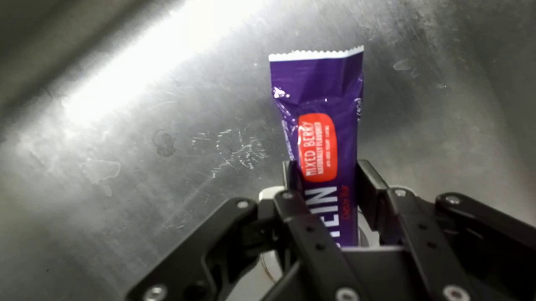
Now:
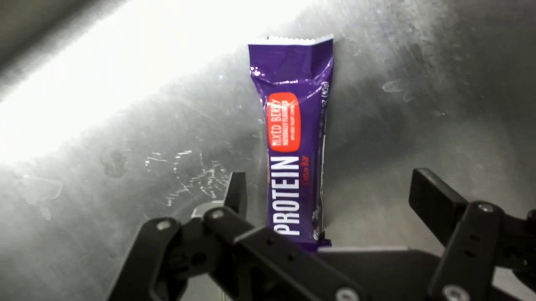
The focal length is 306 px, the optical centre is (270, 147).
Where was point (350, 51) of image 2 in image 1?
[366, 37]
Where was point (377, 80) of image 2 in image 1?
[388, 60]
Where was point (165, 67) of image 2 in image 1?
[207, 60]
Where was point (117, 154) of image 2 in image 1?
[168, 136]
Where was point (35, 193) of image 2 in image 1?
[98, 173]
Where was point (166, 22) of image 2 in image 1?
[207, 20]
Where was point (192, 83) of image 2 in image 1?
[230, 72]
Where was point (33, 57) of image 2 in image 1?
[92, 56]
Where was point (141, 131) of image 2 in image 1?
[187, 115]
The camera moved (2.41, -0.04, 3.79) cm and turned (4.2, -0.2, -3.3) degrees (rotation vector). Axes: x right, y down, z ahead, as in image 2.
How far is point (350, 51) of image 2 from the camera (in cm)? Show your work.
Match in image 1: (366, 37)
Lens distortion: small
Corrected for the turn = (366, 37) rotated by (-4.2, 0.2, 3.3) degrees = (370, 67)
Shift in x = 370 - 350 = 20 px
Pixels from centre = 370 - 270 = 100 px
Depth = (focal length * move right - pixels from centre * move ahead) / shift = (306 * 2.41 - 100 * 3.79) / 20 = (737.46 - 379) / 20 = 358.46 / 20 = 17.9 cm
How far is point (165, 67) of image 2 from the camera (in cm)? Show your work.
Match in image 1: (207, 60)
Lens distortion: small
Corrected for the turn = (207, 60) rotated by (-4.2, 0.2, 3.3) degrees = (214, 80)
Shift in x = 214 - 165 = 49 px
Pixels from centre = 214 - 270 = -56 px
Depth = (focal length * move right - pixels from centre * move ahead) / shift = (306 * 2.41 - (-56) * 3.79) / 49 = (737.46 - (-212.24)) / 49 = 949.7 / 49 = 19.4 cm
